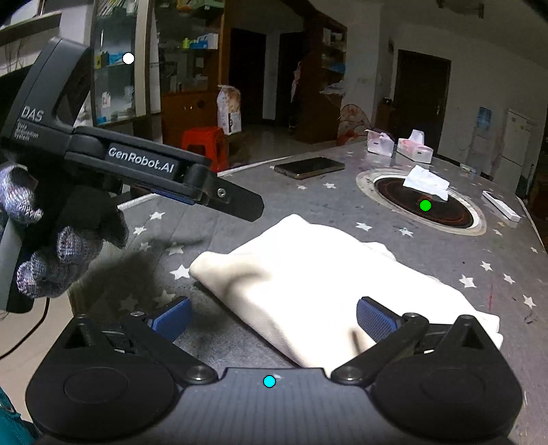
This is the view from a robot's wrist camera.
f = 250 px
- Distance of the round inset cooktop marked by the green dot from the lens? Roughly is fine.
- 45 cm
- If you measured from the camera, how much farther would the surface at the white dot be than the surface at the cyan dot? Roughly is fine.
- 107 cm
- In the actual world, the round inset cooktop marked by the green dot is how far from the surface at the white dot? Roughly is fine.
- 178 cm
